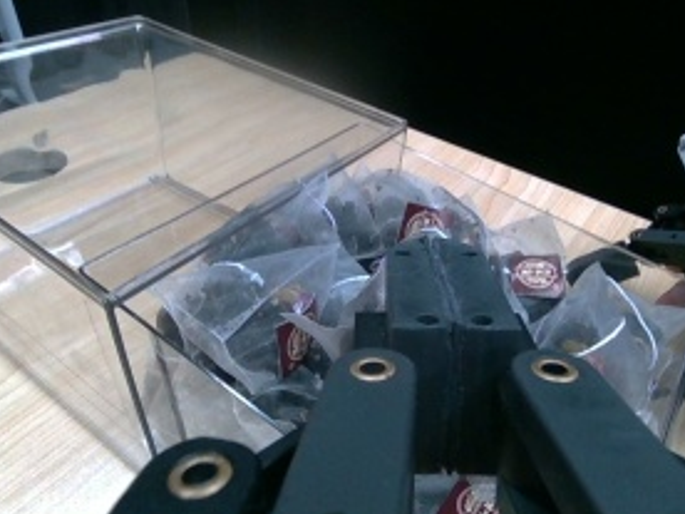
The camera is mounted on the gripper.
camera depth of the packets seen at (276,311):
15.9 centimeters
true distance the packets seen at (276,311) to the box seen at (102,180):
24.7 centimeters
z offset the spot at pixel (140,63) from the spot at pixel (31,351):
10.3 centimeters
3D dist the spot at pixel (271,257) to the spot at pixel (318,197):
3.8 centimeters
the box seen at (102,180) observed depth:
35.5 centimeters
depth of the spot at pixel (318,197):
19.8 centimeters
